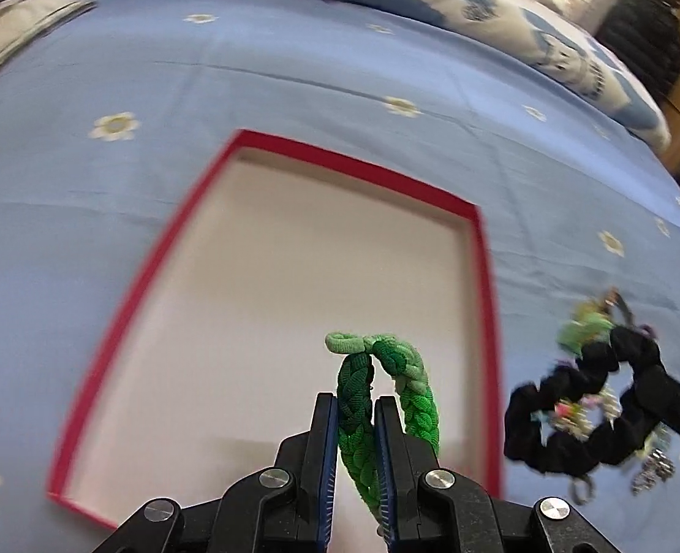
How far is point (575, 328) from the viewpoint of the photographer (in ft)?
0.90

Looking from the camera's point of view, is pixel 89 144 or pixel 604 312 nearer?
pixel 89 144

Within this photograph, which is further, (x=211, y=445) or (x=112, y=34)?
(x=112, y=34)

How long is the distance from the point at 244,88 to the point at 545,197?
0.37 metres

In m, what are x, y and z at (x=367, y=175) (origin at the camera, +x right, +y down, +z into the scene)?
(0.022, -0.084, 0.307)

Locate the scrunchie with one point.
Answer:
(567, 440)

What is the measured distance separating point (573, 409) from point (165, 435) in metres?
0.27

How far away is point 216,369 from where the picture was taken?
0.19m

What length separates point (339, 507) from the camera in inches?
6.45

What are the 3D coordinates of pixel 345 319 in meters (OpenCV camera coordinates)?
(0.003, 0.027, 0.236)

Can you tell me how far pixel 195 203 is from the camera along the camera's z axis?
241 mm

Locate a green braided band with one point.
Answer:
[408,379]

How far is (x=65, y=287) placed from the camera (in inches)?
7.50

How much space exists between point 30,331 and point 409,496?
0.725 feet

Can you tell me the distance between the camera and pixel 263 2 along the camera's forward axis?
0.55m

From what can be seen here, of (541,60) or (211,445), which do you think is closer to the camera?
(211,445)

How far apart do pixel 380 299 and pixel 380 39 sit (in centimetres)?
52.8

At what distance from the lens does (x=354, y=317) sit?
0.24 metres

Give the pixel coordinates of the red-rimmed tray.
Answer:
(486,299)

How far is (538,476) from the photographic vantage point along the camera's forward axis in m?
0.20
